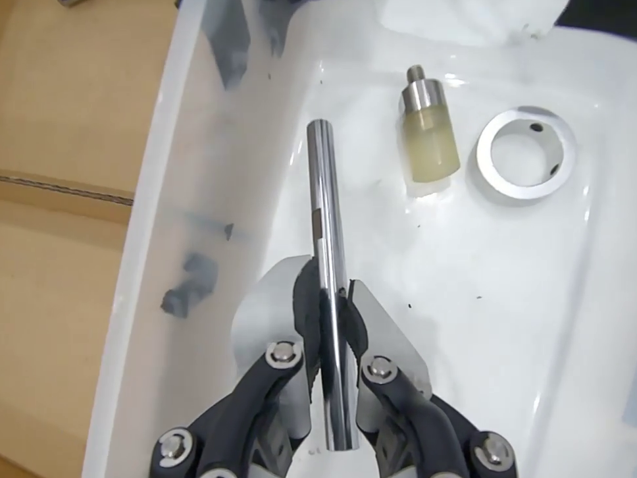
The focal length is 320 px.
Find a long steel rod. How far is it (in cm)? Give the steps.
Location: (337, 359)
Edges: (323, 119), (343, 449)
Apparent size = sqrt((343 - 323)**2 + (449 - 119)**2) = 331 px
Real size ~ 13.2 cm
Distance from the camera = focal length * real size / apparent size = 320 * 13.2 / 331 = 12.8 cm
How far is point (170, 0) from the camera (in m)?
0.209
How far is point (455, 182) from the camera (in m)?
0.176
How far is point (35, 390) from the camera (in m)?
0.219
